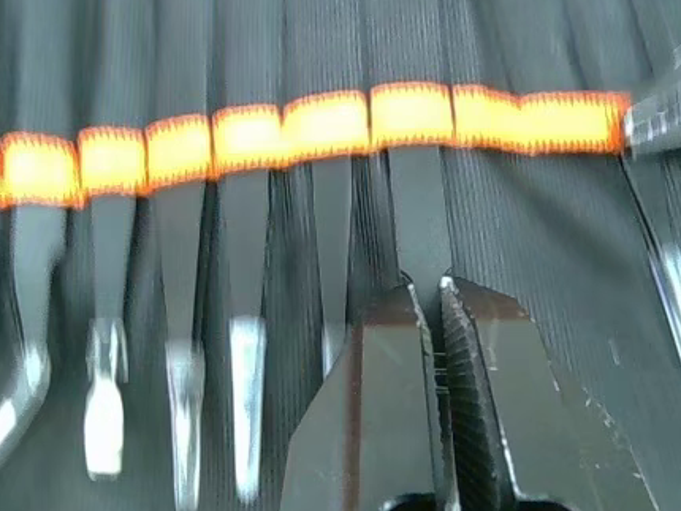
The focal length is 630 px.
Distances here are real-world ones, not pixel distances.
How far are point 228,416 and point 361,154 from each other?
0.056m

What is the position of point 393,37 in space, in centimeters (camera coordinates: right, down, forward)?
(1.1, -4.6, 13.1)

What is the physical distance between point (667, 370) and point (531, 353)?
0.188 ft

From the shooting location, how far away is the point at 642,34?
5.22 inches

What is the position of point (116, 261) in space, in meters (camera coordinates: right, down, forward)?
(-0.043, 0.001, 0.122)

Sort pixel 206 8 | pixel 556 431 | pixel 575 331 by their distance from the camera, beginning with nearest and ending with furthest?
pixel 556 431, pixel 575 331, pixel 206 8

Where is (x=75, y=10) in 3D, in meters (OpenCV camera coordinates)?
(-0.058, -0.054, 0.138)

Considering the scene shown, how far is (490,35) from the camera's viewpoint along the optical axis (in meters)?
0.135

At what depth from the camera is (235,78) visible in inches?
5.26

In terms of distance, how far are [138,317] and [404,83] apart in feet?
0.229

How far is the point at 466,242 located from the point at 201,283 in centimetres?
5.0

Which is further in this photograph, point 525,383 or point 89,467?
point 89,467

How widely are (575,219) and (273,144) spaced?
6.3cm

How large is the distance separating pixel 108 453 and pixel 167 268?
0.114ft

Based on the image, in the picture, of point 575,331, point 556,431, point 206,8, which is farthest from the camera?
point 206,8

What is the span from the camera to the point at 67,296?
12.3cm

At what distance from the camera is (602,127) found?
0.127m

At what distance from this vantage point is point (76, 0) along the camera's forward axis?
139 mm

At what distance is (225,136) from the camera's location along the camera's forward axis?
0.424ft

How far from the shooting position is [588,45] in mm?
134

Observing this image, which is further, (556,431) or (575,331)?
(575,331)

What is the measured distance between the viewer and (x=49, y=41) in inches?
5.26
